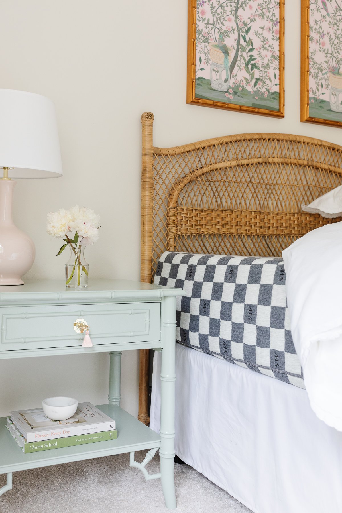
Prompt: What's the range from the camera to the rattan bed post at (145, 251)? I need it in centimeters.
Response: about 264 centimeters

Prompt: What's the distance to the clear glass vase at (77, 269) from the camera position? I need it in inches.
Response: about 87 inches

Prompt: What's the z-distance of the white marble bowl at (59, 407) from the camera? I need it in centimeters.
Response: about 219 centimeters

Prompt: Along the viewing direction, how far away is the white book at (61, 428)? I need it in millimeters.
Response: about 2143 millimeters

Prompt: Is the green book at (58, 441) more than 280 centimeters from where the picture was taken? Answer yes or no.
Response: no

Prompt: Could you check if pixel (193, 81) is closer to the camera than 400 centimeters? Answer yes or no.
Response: yes

